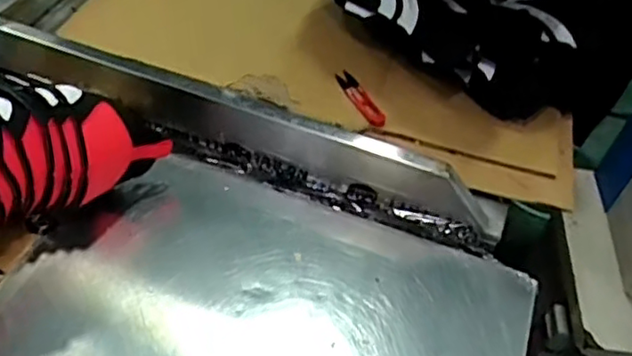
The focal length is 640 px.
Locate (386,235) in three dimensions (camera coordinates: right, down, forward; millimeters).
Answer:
(78, 64, 711)

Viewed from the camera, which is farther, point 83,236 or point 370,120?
point 370,120

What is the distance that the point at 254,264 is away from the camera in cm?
67.4

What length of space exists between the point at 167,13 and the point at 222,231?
34.0cm

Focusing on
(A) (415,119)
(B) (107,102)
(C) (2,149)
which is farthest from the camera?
(A) (415,119)

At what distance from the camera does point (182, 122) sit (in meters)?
0.78

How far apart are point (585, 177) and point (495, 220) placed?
36.5 centimetres

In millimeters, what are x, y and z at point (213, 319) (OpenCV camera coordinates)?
(-99, 136, 617)

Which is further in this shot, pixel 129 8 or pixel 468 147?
pixel 129 8

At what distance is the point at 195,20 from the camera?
2.844ft

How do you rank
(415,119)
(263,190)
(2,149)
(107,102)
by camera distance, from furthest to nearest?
(415,119), (263,190), (107,102), (2,149)

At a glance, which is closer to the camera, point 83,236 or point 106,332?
point 106,332

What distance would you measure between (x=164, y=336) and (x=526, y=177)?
0.45 meters

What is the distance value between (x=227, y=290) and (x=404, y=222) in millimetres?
210

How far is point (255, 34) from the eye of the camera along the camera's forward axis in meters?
0.87

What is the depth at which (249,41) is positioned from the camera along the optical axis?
863mm

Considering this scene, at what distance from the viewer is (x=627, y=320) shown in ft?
2.67

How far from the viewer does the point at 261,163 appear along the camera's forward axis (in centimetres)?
74.9

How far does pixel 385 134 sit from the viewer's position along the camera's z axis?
0.77 meters

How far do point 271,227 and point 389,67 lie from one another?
0.934ft

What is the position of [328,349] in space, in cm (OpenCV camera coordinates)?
(1.2, 16.4, 61.5)

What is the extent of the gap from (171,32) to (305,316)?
17.08 inches

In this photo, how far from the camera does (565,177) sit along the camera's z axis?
740 mm
